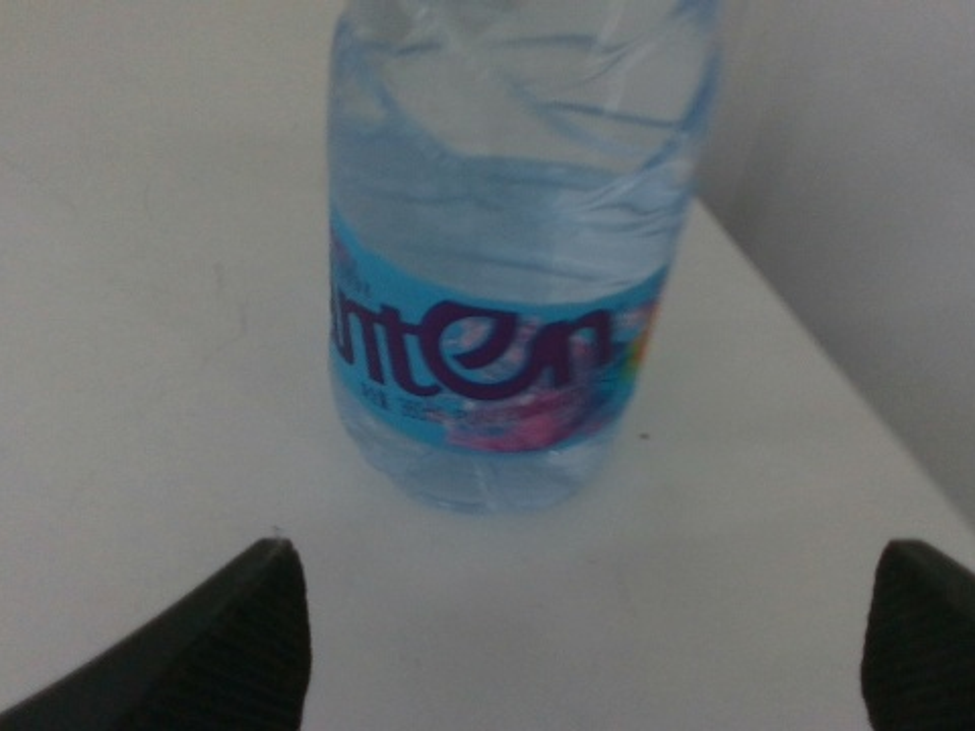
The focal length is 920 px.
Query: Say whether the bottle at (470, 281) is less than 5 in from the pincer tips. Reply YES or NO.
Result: YES.
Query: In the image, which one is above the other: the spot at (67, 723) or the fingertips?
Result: The fingertips.
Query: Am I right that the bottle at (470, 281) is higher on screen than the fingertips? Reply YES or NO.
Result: YES.
